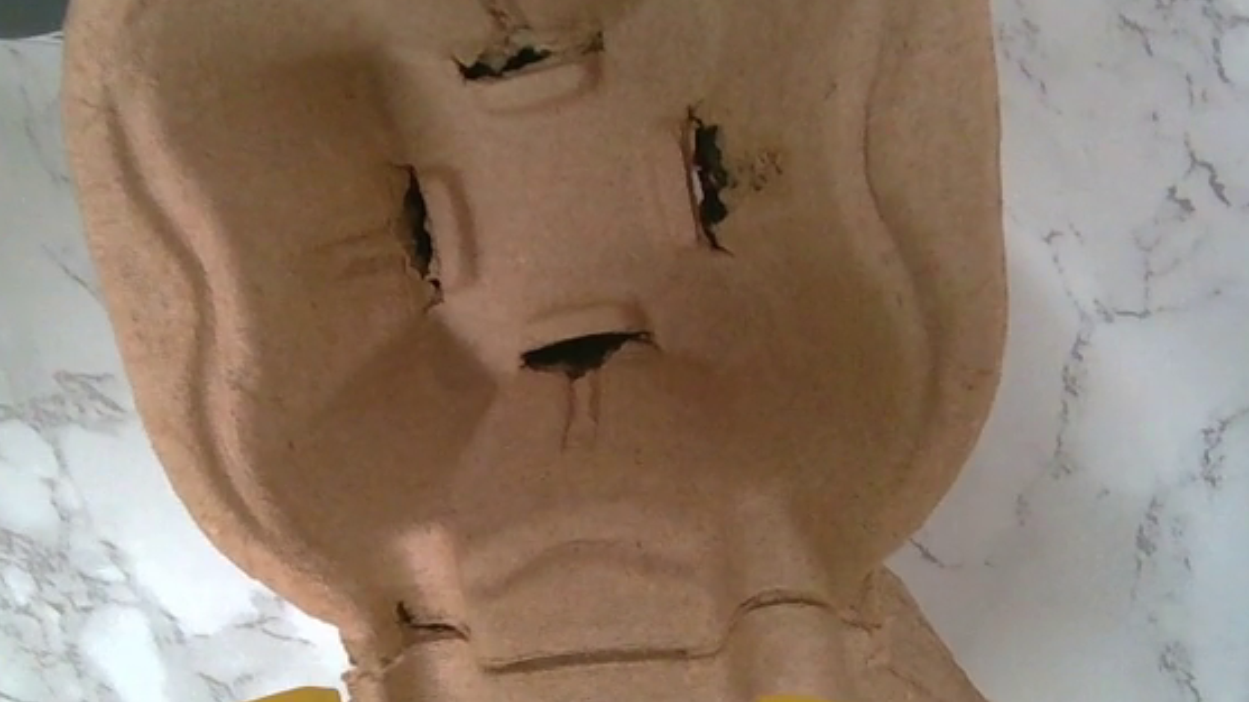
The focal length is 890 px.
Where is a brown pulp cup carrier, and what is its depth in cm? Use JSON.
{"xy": [537, 189], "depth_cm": 13.9}
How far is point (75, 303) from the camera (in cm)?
19.6
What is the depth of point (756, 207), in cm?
12.2
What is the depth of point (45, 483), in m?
0.207
